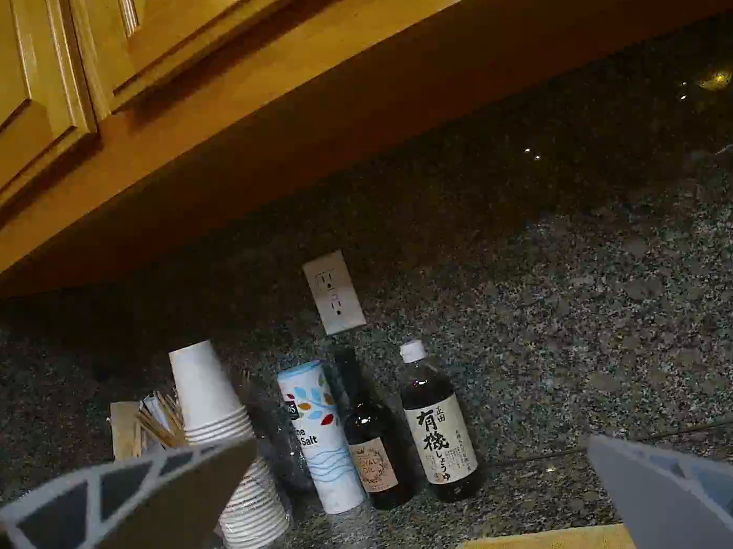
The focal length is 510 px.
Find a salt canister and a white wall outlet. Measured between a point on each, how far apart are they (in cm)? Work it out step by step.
Salt canister: at (306, 396), depth ≈ 70.2 cm
White wall outlet: at (329, 280), depth ≈ 73.6 cm
Difference across the image ≈ 16.4 cm
Depth difference = 73.6 - 70.2 = 3.4 cm
Distance = sqrt(difference across the image^2 + depth difference^2) = sqrt(16.4^2 + 3.4^2) = 16.7 cm
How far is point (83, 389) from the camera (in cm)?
79.7
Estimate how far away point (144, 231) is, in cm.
65.7
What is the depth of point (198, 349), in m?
0.68
